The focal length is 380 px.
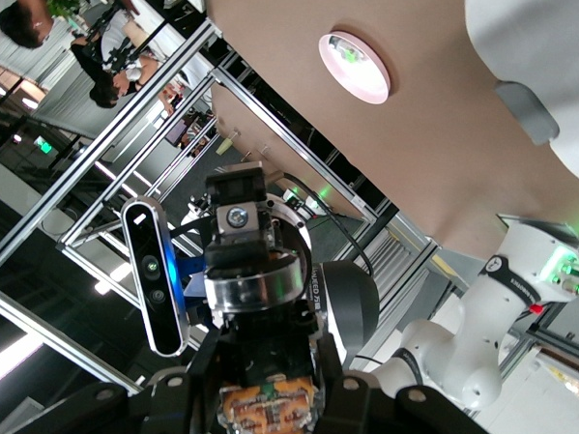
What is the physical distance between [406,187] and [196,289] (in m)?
1.003

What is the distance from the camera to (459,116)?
661 mm

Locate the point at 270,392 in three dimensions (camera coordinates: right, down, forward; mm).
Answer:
(-7, 63, 133)

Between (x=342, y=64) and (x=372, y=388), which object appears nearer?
(x=372, y=388)

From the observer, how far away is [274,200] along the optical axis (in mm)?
286

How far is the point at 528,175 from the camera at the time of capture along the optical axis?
0.655m

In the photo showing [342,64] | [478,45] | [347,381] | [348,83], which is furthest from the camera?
[348,83]

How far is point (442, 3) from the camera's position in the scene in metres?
0.482

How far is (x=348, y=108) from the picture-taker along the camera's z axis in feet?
3.297

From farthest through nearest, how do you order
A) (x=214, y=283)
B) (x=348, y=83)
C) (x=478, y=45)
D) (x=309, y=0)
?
(x=348, y=83), (x=309, y=0), (x=478, y=45), (x=214, y=283)

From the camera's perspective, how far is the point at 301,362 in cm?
13.5

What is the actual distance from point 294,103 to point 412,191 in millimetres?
511

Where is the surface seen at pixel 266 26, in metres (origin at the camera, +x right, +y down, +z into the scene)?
(-0.059, -0.485, 0.949)

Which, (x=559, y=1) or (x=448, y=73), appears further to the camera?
(x=448, y=73)

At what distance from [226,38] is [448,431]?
1.359 m

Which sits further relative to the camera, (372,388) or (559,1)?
(559,1)

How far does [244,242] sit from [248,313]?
0.100 ft

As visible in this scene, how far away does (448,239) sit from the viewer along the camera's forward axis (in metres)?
1.318

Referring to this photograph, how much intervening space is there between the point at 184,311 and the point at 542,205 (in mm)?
709

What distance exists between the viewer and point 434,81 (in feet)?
2.070

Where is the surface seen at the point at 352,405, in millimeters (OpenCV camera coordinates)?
(18, 53, 104)

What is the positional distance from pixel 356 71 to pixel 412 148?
25.9cm

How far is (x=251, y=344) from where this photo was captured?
13.3 centimetres
